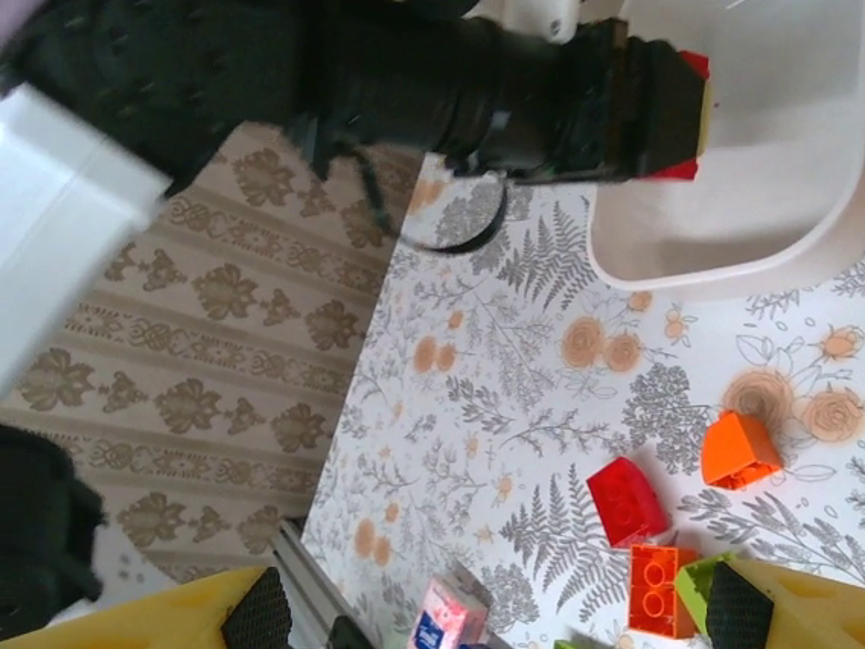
If the red brick at (675, 168) were knocked straight sideways toward the closer of the photo's left and right edges, which edge would it head for, left or right?
Answer: right
Reading the image from its top edge downward, does the red brick at (675, 168) come before the red lego at (629, 501)?
Answer: yes
A tray lid slides in from the camera's right side. Which is hidden first: the pink packet at (440, 634) or the studded orange lego at (660, 590)?
Answer: the studded orange lego
Would the claim 'the pink packet at (440, 634) sits to the left of the red lego at (629, 501) from the camera's view' be accurate?
Answer: yes
For an observer way out past the red brick at (675, 168) and the pink packet at (440, 634), facing the camera, which would be the foreground object, the red brick at (675, 168) or the pink packet at (440, 634)?
Answer: the pink packet
Pulling the studded orange lego at (660, 590) toward the side edge of the photo it's closest to: right or left?
Answer: right
